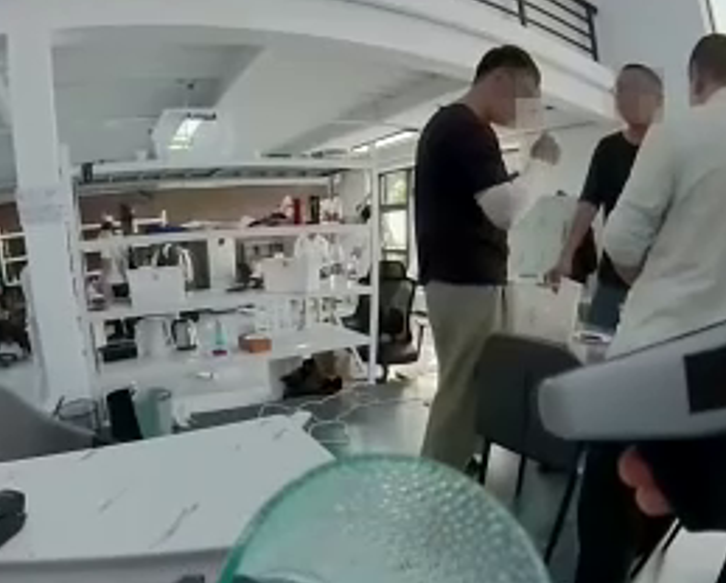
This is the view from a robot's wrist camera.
[request] What is the distance between the camera and the spot at pixel column 256, row 37?
[reply] About 8.0 ft
[request] What is the distance between the camera and the spot at pixel column 203, row 264?
[reply] About 22.4 ft
[request] What is the distance between the camera and the spot at pixel column 461, row 407?
[reply] About 5.3 ft
[request] What is the distance between the camera and the spot at pixel column 374, row 234?
[reply] About 9.9 ft
[request] What is the distance between the camera and the spot at pixel column 508, row 298?
[reply] About 5.3 ft
